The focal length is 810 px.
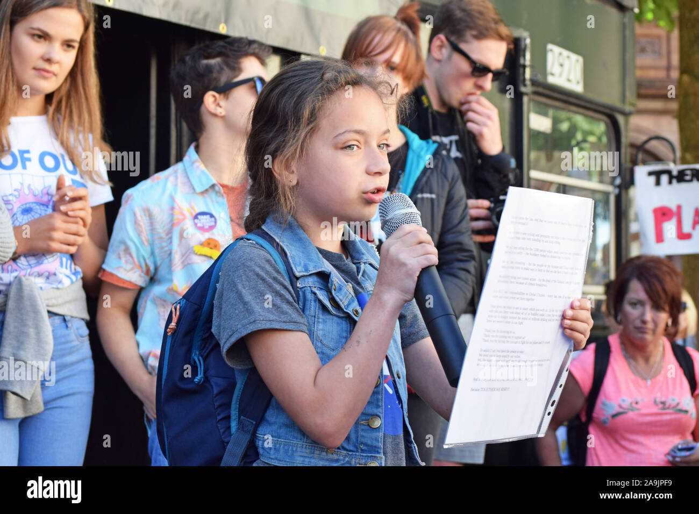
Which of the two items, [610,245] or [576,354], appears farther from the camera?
[610,245]

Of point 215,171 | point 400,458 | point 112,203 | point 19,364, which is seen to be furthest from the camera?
point 112,203

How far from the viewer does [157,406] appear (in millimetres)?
1897

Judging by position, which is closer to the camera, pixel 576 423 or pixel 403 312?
pixel 403 312

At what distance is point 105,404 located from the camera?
3971mm

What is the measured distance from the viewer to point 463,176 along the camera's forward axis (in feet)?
13.1

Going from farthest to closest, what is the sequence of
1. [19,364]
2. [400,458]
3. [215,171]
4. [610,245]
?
[610,245], [215,171], [19,364], [400,458]

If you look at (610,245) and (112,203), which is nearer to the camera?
(112,203)

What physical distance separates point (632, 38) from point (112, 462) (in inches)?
228

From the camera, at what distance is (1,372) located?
254 cm

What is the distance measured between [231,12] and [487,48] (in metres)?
1.27

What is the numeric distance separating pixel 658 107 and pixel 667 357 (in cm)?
1378

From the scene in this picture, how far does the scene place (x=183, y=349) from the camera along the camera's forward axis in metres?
1.77

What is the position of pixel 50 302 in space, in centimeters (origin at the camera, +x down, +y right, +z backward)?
(16, -103, -278)

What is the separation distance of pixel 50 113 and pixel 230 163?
0.70 metres

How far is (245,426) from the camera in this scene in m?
1.68

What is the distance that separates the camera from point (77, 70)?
10.3ft

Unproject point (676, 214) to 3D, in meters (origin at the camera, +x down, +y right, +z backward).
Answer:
(-0.31, 2.39, -5.88)

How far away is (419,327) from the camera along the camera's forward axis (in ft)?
6.71

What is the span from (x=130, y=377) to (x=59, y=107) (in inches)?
42.2

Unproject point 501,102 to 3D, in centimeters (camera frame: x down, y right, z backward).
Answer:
(-109, 107, -570)

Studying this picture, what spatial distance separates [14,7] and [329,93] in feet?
5.38
